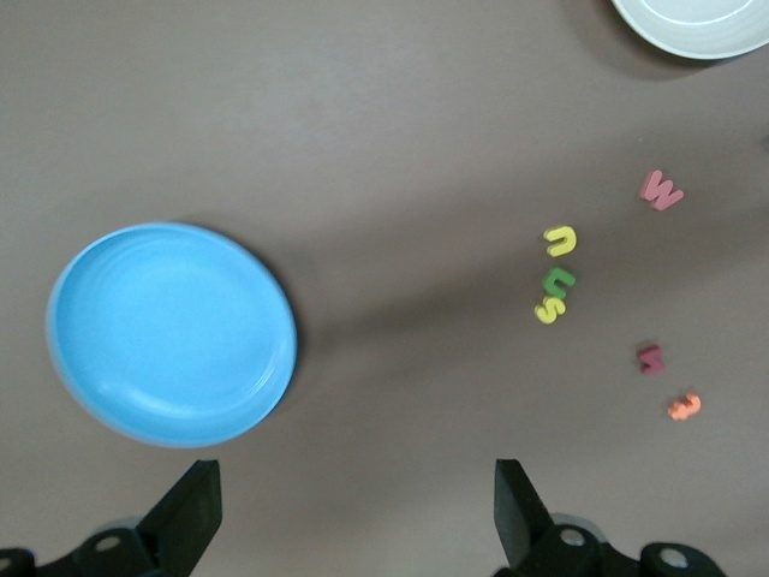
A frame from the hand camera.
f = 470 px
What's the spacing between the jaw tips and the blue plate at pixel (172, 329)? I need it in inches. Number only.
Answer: 11.7
